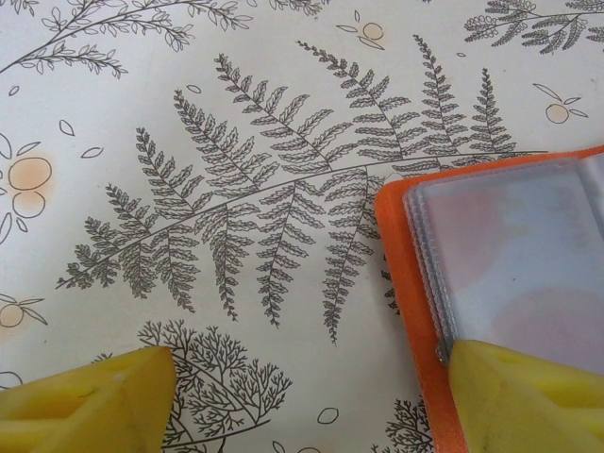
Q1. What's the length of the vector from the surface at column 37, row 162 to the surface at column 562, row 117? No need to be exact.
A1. approx. 18 cm

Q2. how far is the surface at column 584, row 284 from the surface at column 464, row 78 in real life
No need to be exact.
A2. approx. 8 cm

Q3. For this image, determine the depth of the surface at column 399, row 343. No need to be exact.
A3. approx. 11 cm

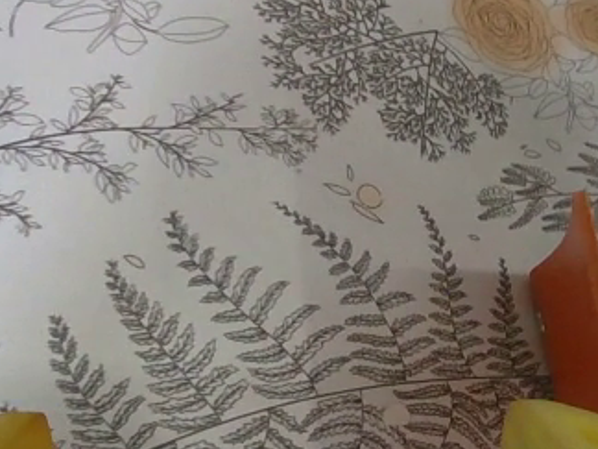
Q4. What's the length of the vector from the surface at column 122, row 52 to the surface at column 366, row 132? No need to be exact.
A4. approx. 7 cm

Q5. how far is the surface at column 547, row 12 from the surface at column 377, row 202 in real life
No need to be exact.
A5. approx. 11 cm

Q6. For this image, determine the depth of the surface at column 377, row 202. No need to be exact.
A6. approx. 20 cm

